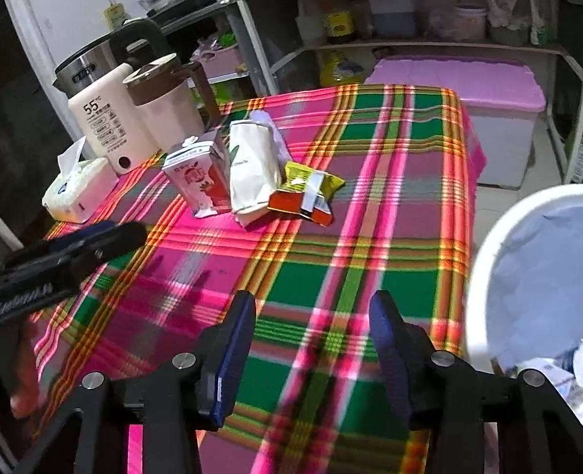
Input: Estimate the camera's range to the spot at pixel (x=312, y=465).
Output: 0.134 m.
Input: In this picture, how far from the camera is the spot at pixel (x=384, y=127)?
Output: 0.317 m.
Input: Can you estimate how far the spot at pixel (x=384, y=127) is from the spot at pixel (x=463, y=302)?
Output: 0.217 m.
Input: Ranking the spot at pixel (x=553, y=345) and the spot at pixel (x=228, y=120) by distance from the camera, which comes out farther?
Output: The spot at pixel (x=228, y=120).
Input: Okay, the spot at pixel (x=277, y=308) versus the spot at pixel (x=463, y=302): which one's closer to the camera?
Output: The spot at pixel (x=463, y=302).
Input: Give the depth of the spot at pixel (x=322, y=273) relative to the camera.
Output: 0.218 m.
